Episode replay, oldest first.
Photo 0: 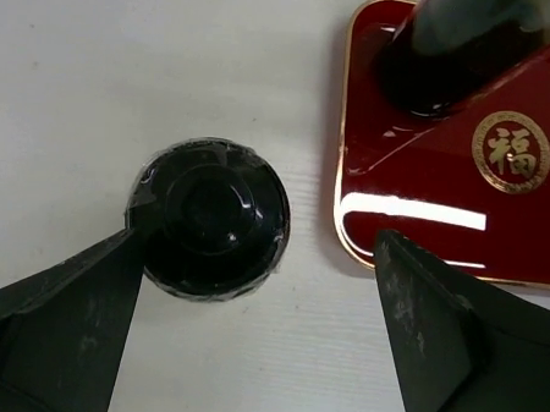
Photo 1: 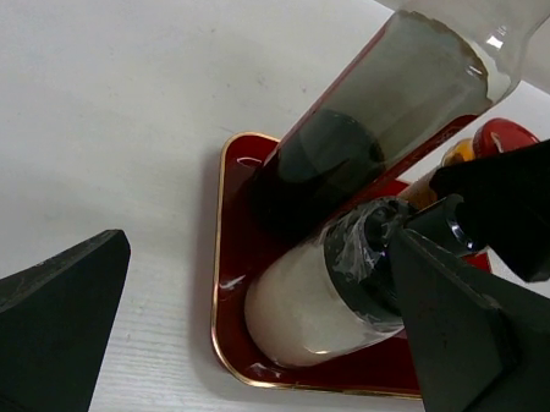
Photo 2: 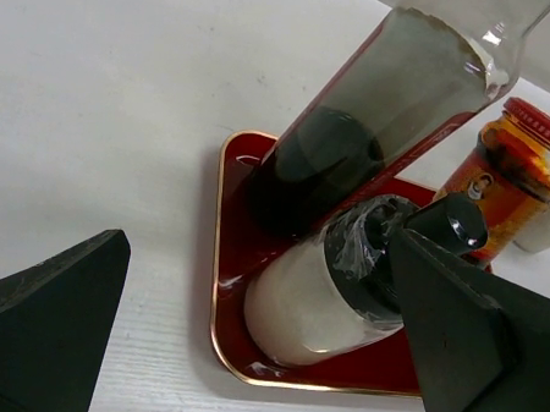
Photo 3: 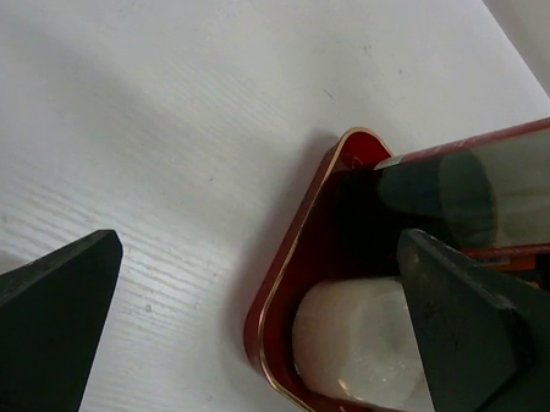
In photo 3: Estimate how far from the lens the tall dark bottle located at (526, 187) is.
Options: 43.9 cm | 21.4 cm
21.4 cm
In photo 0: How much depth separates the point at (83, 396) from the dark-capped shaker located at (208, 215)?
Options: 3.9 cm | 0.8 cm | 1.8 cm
3.9 cm
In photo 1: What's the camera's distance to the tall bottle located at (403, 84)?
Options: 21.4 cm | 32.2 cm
21.4 cm
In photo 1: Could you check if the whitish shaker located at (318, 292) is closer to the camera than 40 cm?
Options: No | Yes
Yes
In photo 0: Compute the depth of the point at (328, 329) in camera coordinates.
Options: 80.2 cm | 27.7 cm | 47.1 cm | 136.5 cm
27.7 cm
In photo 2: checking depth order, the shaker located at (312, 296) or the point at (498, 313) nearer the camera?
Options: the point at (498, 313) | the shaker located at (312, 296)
the point at (498, 313)
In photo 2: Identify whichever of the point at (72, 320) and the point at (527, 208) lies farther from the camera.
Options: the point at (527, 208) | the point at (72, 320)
the point at (527, 208)
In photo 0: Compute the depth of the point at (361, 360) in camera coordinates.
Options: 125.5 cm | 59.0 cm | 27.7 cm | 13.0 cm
27.7 cm
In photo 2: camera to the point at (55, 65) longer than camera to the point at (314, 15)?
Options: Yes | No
No
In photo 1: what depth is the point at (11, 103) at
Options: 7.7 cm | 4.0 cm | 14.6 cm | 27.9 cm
27.9 cm
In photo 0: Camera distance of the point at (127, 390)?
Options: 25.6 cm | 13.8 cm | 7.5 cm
25.6 cm
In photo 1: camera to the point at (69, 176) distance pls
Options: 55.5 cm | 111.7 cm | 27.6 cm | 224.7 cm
27.6 cm
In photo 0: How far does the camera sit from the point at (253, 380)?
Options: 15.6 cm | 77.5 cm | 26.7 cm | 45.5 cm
26.7 cm
